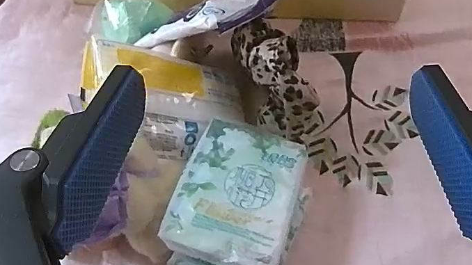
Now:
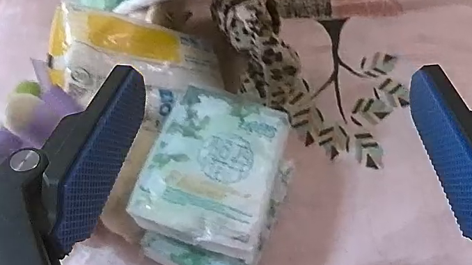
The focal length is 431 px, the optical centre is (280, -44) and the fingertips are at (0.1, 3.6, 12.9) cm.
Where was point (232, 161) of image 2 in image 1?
[256, 190]
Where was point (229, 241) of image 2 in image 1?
[252, 262]
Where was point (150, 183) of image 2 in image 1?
[180, 210]
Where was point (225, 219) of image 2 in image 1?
[250, 243]
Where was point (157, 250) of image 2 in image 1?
out of view
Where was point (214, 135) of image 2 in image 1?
[239, 166]
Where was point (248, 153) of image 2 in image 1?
[270, 182]
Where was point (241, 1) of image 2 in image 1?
[263, 40]
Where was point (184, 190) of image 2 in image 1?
[212, 216]
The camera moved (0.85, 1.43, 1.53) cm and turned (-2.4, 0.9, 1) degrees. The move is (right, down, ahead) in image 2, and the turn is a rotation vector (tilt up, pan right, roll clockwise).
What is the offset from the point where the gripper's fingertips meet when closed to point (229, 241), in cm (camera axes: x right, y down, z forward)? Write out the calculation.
In image 1: (252, 262)
Lens distortion: too large to triangulate
Depth by eye ≈ 14.3 cm
Right of the camera ≈ -2.0 cm
Down from the camera ≈ 11.3 cm
From the fingertips = (right, down, depth) - fingertips = (-2.0, 11.3, 14.3) - (0.1, 3.6, 12.9) = (-2.1, 7.7, 1.4) cm
Between the fingers? no
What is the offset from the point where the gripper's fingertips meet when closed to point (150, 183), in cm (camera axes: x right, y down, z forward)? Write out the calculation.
In image 1: (180, 210)
Lens distortion: too large to triangulate
Depth by eye ≈ 16.0 cm
Right of the camera ≈ -5.6 cm
Down from the camera ≈ 9.7 cm
From the fingertips = (right, down, depth) - fingertips = (-5.6, 9.7, 16.0) - (0.1, 3.6, 12.9) = (-5.7, 6.1, 3.1) cm
Between the fingers? no
